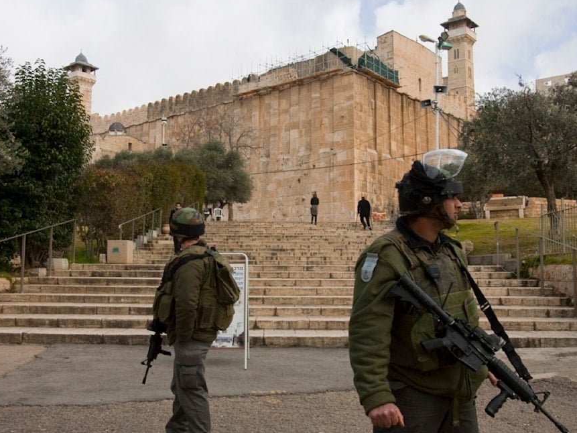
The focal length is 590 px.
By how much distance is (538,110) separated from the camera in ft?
51.4

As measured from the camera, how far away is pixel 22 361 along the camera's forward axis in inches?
265

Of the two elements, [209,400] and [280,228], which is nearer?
[209,400]

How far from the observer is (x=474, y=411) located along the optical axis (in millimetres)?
2387

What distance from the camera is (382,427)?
223cm

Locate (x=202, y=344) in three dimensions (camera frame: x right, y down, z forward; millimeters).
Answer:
(-547, 818, 3731)

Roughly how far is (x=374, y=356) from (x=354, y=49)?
34859 mm

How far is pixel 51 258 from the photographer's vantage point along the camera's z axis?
12055 millimetres

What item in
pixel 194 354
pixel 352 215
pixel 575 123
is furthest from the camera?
pixel 352 215

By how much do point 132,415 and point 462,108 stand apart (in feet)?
149

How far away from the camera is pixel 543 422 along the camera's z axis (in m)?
4.57

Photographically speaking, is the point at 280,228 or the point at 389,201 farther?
the point at 389,201

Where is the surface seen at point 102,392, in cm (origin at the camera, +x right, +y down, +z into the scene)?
(-168, 159, 529)

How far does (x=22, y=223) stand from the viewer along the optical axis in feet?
38.3

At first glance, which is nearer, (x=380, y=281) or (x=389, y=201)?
(x=380, y=281)

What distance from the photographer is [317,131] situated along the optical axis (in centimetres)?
3439

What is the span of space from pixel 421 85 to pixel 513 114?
1154 inches

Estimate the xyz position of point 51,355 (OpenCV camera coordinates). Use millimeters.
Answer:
(-2891, 1695, 7122)

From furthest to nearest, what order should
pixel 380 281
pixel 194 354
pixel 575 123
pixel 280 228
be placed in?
1. pixel 280 228
2. pixel 575 123
3. pixel 194 354
4. pixel 380 281

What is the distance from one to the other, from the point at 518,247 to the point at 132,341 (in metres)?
8.02

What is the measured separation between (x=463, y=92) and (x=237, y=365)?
6511cm

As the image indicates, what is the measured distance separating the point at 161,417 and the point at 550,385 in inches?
145

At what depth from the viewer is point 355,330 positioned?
2.27 meters
